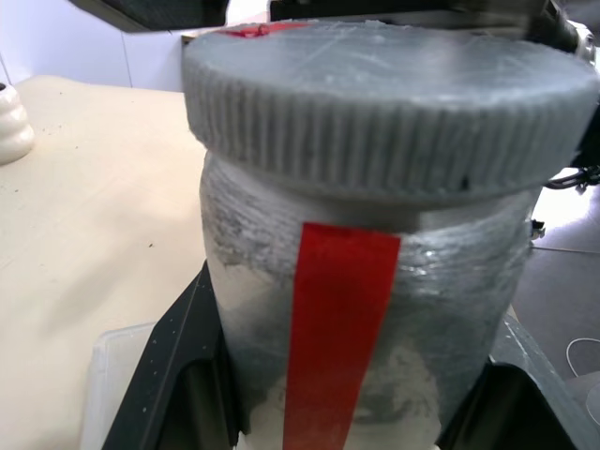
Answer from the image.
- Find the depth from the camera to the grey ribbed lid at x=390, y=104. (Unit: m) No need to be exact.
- 0.05 m
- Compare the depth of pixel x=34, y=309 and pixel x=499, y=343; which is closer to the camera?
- pixel x=499, y=343
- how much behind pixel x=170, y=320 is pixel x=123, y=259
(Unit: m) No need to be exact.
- 0.24 m
